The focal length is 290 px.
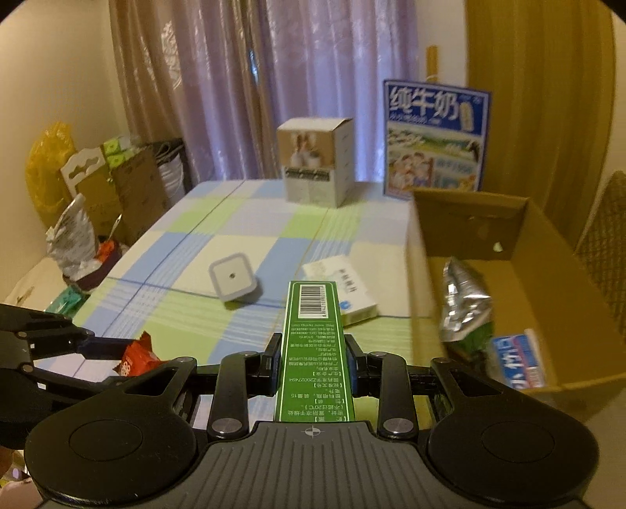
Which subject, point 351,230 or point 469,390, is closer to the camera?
point 469,390

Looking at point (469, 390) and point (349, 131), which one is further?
point (349, 131)

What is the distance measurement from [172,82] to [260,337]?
5.658 feet

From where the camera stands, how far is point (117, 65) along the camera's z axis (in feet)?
4.128

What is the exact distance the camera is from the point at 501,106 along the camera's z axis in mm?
525

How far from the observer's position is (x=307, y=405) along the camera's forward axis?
0.290 feet

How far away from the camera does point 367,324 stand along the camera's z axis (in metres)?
0.395

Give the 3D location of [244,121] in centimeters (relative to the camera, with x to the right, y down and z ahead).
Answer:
(-37.3, -83.4, 144.6)

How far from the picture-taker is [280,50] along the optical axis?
1.179m

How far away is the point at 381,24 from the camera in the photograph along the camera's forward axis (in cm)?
99.5

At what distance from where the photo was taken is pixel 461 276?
0.381 metres

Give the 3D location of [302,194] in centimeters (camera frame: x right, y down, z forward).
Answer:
(-2.2, -17.8, 65.7)

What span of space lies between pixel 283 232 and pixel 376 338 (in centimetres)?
30.7

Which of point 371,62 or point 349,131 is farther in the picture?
point 371,62

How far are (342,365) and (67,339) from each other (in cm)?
19.5

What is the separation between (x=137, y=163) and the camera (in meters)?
1.163

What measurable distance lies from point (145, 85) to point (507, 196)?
6.666 feet
